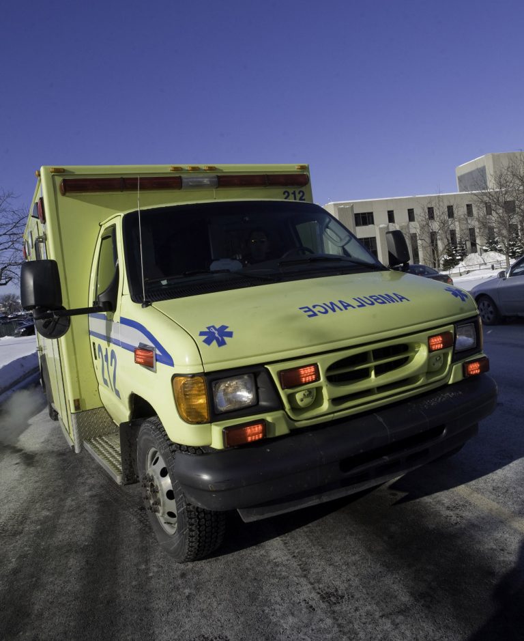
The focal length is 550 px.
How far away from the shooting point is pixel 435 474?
4.11 metres

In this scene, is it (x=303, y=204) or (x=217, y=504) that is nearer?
(x=217, y=504)

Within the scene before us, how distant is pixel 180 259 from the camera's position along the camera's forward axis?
385 cm

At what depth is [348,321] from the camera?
3.03m

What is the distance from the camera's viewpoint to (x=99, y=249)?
14.8 feet

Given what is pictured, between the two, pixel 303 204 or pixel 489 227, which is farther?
pixel 489 227

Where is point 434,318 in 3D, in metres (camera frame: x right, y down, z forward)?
(1.03, -0.01, 3.29)

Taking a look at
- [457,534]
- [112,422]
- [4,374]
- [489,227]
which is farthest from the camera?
[489,227]

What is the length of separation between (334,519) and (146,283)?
2.00 metres

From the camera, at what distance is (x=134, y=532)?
3789mm

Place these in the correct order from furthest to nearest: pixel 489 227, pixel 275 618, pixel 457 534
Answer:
1. pixel 489 227
2. pixel 457 534
3. pixel 275 618

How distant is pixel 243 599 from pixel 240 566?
0.34 m

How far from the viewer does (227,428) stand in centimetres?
274

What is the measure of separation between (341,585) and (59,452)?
4212 millimetres

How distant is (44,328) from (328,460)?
2.18 meters

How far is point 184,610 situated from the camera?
2811 millimetres

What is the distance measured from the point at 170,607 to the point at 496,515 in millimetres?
2001

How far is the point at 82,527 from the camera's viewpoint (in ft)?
13.0

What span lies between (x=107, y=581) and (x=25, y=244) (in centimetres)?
565

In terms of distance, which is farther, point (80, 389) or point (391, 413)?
point (80, 389)

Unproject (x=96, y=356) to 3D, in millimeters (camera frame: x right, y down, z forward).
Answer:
(-1368, 299, 4523)

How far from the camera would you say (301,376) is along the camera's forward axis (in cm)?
285

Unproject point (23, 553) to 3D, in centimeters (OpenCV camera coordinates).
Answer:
(-159, 156, 366)
